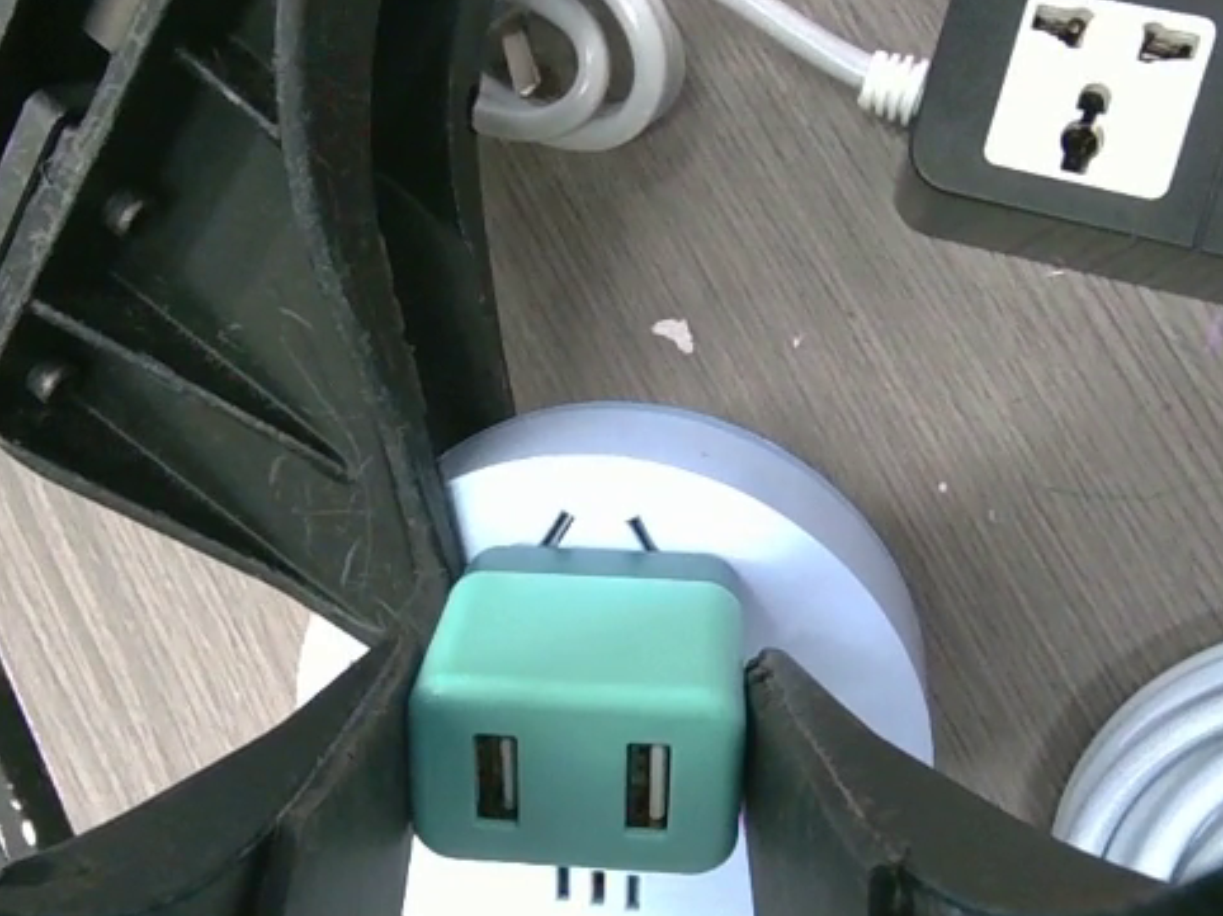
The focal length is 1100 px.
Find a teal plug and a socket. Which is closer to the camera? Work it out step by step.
Teal plug: at (577, 699), depth ≈ 12.4 cm
Socket: at (1107, 59), depth ≈ 20.2 cm
Compare the depths: 12.4 < 20.2
Answer: teal plug
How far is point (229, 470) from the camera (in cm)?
16.5
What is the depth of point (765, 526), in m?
0.161
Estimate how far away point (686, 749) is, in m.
0.124
